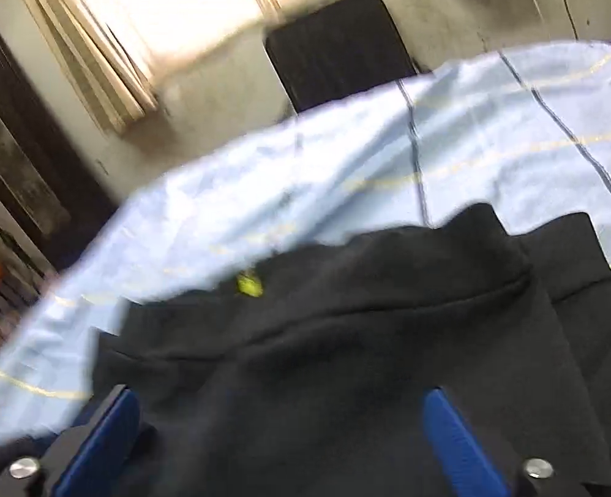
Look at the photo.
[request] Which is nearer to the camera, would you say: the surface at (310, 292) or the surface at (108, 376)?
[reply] surface at (310, 292)
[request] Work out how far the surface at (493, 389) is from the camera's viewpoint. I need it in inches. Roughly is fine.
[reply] 6
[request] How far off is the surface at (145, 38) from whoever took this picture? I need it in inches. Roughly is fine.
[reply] 49
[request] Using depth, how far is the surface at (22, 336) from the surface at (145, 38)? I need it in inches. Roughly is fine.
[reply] 51
